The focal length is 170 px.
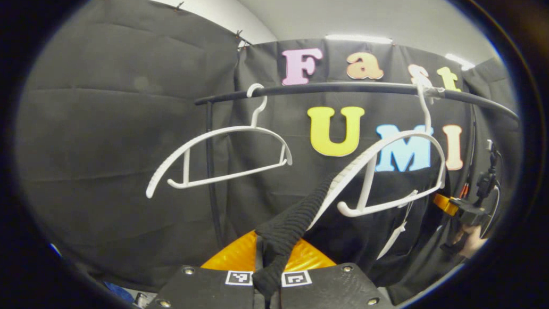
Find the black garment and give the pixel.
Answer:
[293, 221]

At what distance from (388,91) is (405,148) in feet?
2.413

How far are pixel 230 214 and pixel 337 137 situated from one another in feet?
2.900

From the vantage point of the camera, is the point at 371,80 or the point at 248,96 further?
the point at 371,80

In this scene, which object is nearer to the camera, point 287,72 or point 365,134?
point 365,134

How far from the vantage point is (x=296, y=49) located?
975 millimetres

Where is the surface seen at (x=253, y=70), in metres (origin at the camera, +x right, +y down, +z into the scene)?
(-0.144, -0.675, 1.059)

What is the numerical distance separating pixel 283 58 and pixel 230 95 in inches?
36.23

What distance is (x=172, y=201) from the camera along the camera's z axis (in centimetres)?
75.4

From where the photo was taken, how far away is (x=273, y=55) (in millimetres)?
1024

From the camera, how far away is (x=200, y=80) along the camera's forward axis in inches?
33.56

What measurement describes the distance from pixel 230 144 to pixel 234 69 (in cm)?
63.1

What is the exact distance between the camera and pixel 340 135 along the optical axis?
889 mm

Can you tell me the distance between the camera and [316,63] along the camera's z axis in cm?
94.7

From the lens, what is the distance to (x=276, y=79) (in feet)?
3.380

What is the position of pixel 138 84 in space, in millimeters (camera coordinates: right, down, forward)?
(-632, -354, 534)

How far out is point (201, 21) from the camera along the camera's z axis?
0.760m

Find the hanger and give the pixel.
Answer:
(389, 173)
